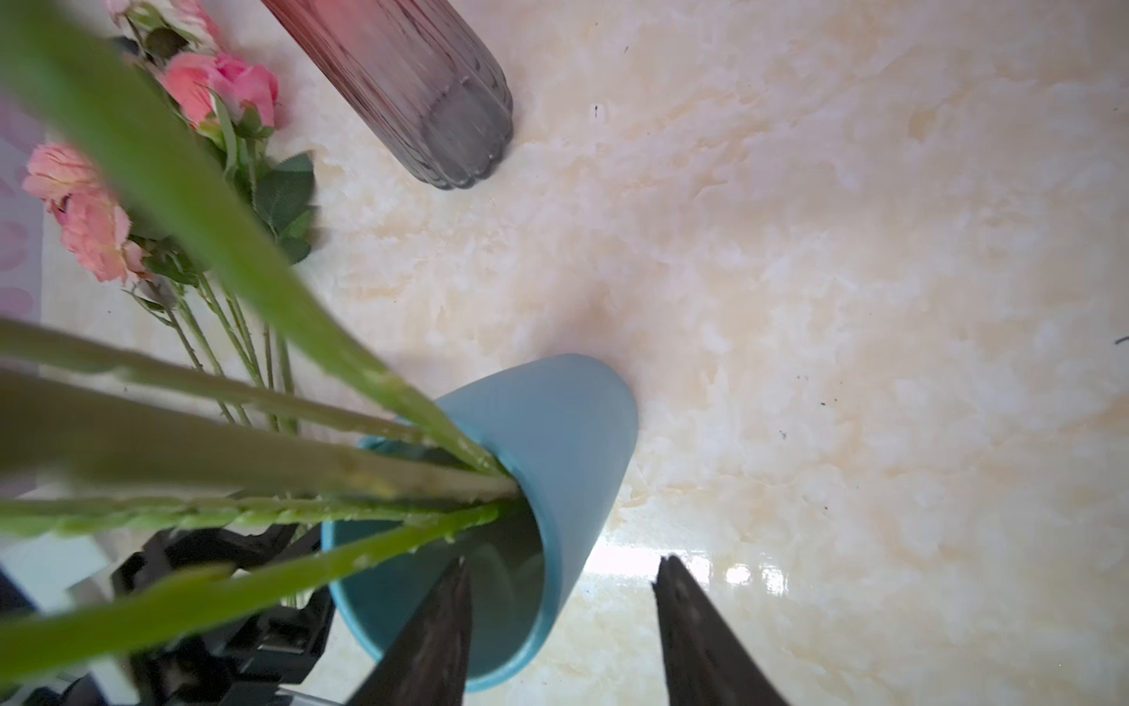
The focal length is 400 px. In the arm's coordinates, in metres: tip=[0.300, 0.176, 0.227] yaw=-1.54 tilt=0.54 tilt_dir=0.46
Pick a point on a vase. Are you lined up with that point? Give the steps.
Vase: pixel (409, 65)
Going straight down, the gripper lands at: (571, 547)
Offset right in the image: about -0.109 m
Offset up in the image: about 0.204 m
Image right, in the arm's axes = (cos(yaw), sin(yaw)) = (cos(-1.54), sin(-1.54)) = (0.031, -1.000)
Image up, in the arm's axes = (-sin(yaw), cos(yaw)) = (1.000, 0.031)
Move = offset right * image right + offset up * image up = -0.109 * (0.031, -1.000) + 0.204 * (1.000, 0.031) = (0.201, 0.115) m
Target = tip + move = (0.300, 0.176) + (0.201, 0.115) = (0.501, 0.291) m
Length of the move = sqrt(0.201^2 + 0.115^2) = 0.232 m
Lined up (within 0.02 m)? 0.232 >= 0.02, so no
